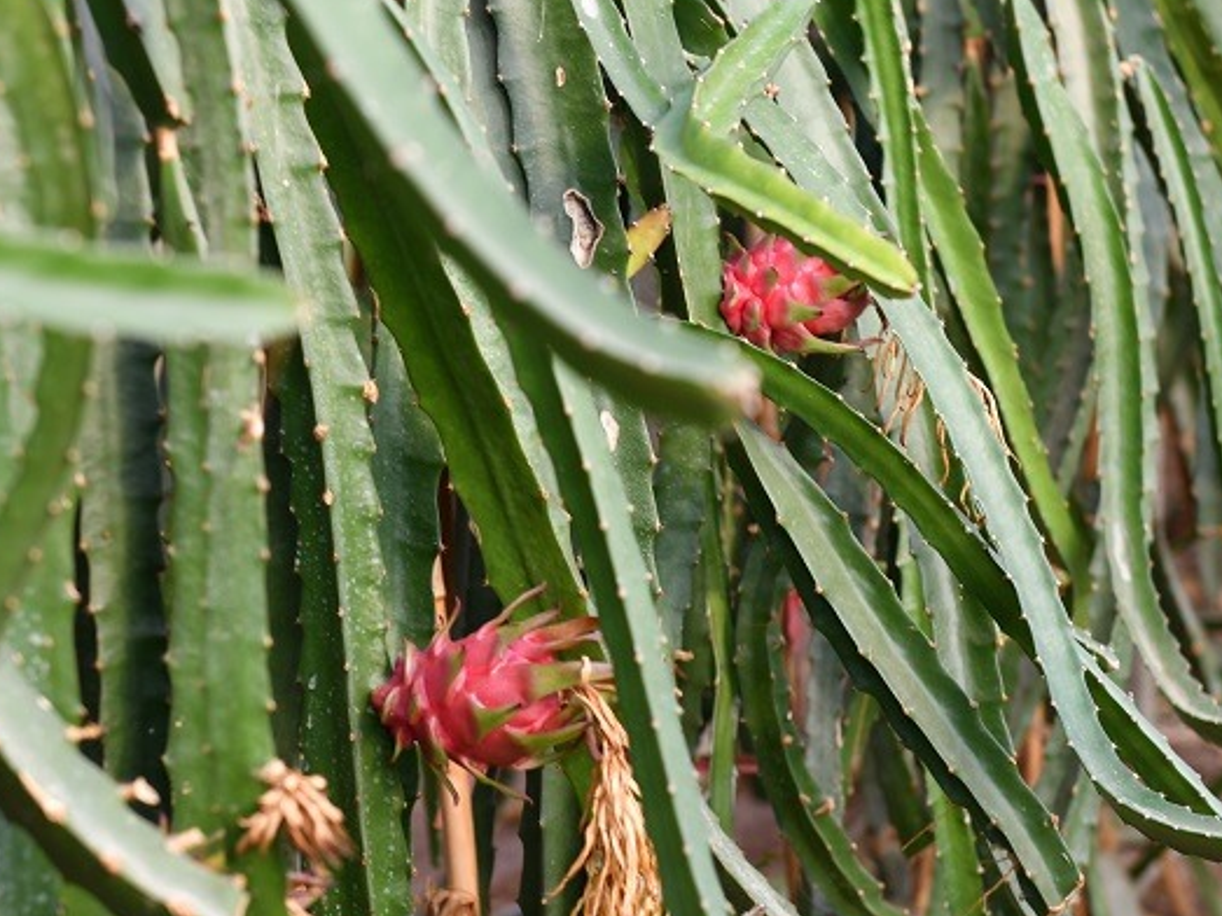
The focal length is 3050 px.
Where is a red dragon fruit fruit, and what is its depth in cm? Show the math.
Position in the image: (494, 690)
Edges: (379, 716), (608, 667)
Span in pixels = sqrt((608 - 379)^2 + (716 - 667)^2) = 234 px
Actual span ≈ 11.0 cm
Distance from the camera = focal length * actual span / span in pixels = 3050 * 11.0 / 234 = 143.4 cm
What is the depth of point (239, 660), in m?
1.346
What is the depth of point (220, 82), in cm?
136.7
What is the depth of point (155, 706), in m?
1.385
